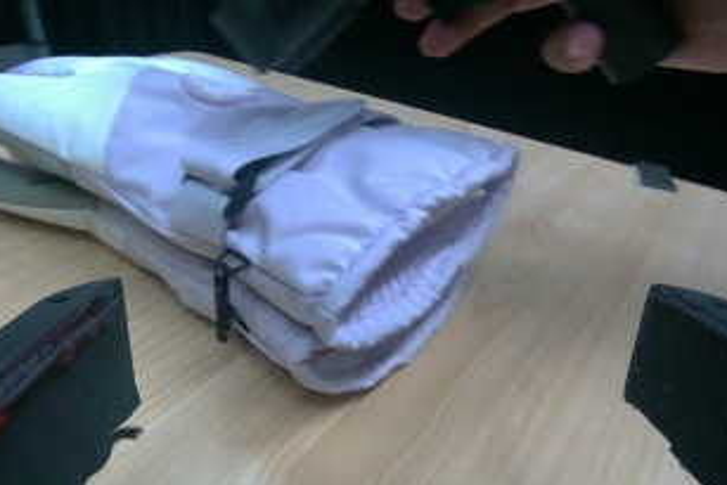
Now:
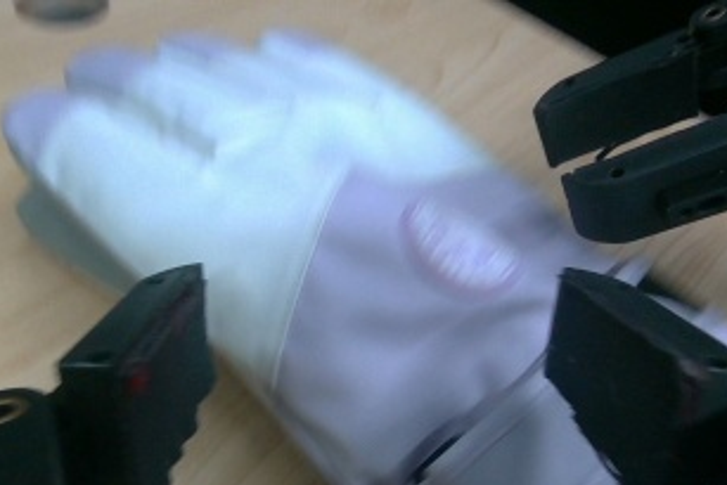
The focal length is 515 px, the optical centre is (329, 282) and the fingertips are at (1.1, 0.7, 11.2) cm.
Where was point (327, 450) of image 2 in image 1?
[136, 200]
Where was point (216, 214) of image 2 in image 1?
[66, 96]
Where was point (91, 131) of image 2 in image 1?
out of view
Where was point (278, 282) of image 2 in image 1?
[103, 114]
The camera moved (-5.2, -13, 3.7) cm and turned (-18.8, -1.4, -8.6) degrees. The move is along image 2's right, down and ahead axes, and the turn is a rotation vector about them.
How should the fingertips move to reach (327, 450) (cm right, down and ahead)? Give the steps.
In image 1: (136, 200)
Lens distortion: small
Corrected for the turn = (136, 200) rotated by (18.8, 1.4, 8.6) degrees = (157, -20)
Shift in y = -20 - 450 = -470 px
Pixels from centre = -20 - 282 = -302 px
Depth = (focal length * move down - pixels from centre * move ahead) / shift = (515 * (-13) - (-302) * 3.7) / (-470) = (-6695 - (-1117.4)) / (-470) = -5577.6 / (-470) = 11.9 cm
Right of the camera = (x - centre x) * depth / focal length = (327 - 329) * 11.9 / 515 = 0.0 cm
Down from the camera = (y - centre y) * depth / focal length = (450 - 282) * 11.9 / 515 = 3.9 cm
Offset = (right, down, depth) - fingertips = (0.0, 3.9, 11.9) - (1.1, 0.7, 11.2) = (-1.1, 3.2, 0.7) cm
Would the fingertips close on that exact spot? no
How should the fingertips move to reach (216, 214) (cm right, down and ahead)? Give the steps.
In image 1: (66, 96)
Lens distortion: small
Corrected for the turn = (66, 96) rotated by (18.8, 1.4, 8.6) degrees = (78, -174)
Shift in y = -174 - 214 = -388 px
Pixels from centre = -174 - 282 = -456 px
Depth = (focal length * move down - pixels from centre * move ahead) / shift = (515 * (-13) - (-456) * 3.7) / (-388) = (-6695 - (-1687.2)) / (-388) = -5007.8 / (-388) = 12.9 cm
Right of the camera = (x - centre x) * depth / focal length = (216 - 329) * 12.9 / 515 = -2.8 cm
Down from the camera = (y - centre y) * depth / focal length = (214 - 282) * 12.9 / 515 = -1.7 cm
Offset = (right, down, depth) - fingertips = (-2.8, -1.7, 12.9) - (1.1, 0.7, 11.2) = (-3.9, -2.4, 1.7) cm
Would the fingertips close on that exact spot? no
